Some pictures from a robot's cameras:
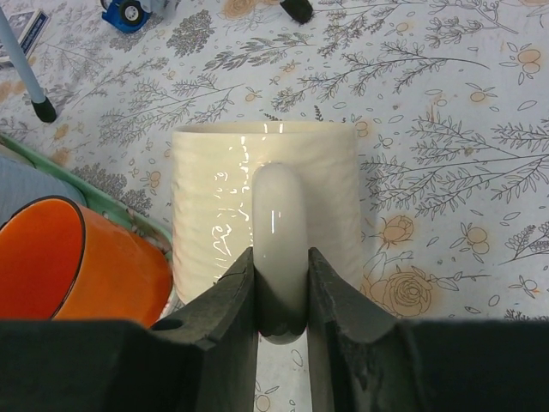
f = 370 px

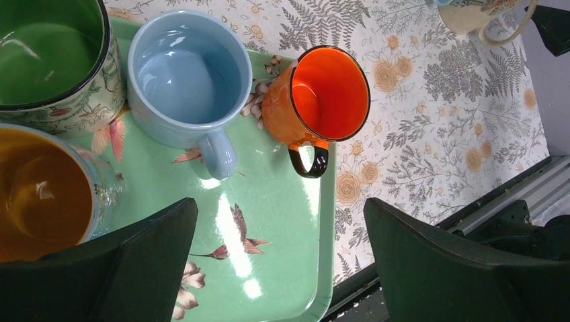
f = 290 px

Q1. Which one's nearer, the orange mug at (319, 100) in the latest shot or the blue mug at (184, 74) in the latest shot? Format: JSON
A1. {"result": "blue mug"}

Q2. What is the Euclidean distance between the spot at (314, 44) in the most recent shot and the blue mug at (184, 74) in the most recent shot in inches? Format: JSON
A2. {"result_in": 6.7}

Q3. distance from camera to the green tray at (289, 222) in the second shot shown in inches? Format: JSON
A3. {"result_in": 13.1}

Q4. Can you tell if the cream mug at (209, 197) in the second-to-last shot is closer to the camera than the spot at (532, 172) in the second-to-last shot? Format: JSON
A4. {"result": true}

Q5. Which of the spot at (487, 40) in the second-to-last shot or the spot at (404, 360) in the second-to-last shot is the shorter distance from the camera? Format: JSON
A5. {"result": "spot at (404, 360) in the second-to-last shot"}

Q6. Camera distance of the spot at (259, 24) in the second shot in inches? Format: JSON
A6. {"result_in": 13.2}

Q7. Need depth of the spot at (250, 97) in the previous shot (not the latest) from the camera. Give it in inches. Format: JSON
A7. {"result_in": 12.7}

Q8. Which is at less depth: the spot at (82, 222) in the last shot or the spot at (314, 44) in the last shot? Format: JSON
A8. {"result": "spot at (82, 222) in the last shot"}

